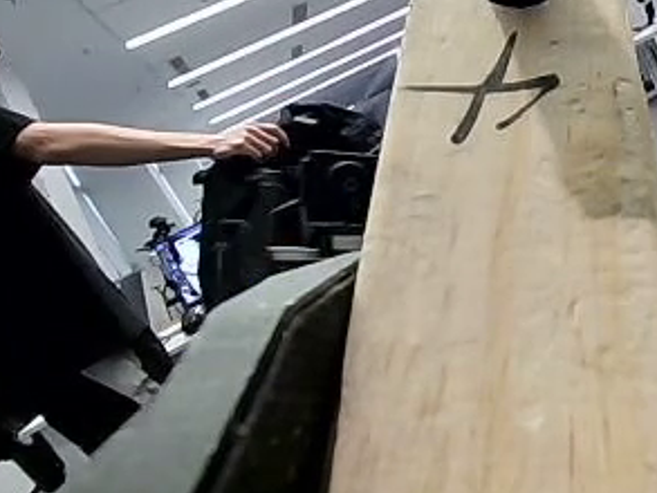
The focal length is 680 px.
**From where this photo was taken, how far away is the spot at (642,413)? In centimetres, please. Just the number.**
6.8

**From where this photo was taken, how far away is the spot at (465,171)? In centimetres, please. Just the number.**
9.8

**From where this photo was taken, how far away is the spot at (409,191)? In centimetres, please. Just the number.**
9.9

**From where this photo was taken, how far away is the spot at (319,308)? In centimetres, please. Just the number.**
8.3

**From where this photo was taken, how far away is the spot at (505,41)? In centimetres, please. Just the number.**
11.1

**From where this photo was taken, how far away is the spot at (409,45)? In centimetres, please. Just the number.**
11.9

